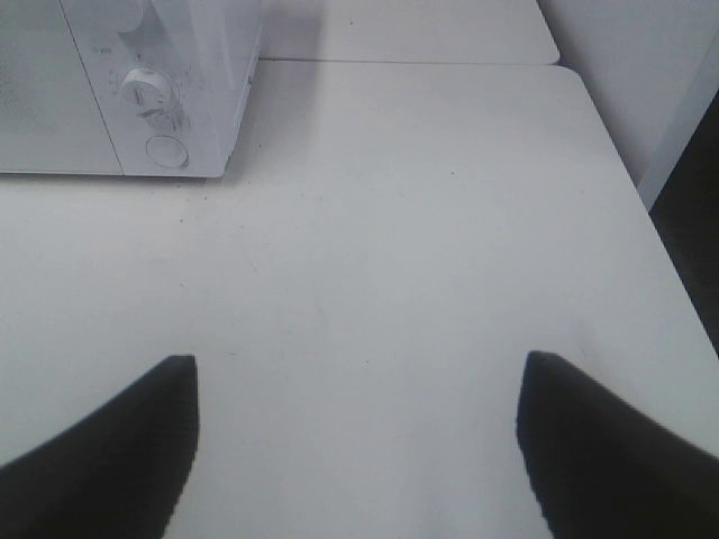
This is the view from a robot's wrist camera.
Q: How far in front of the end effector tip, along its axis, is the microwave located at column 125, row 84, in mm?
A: Measured along the approach axis, the fingertips are short of the microwave located at column 125, row 84 by 354 millimeters.
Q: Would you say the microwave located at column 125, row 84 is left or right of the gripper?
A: Horizontally, the microwave located at column 125, row 84 is offset from the gripper to the left.
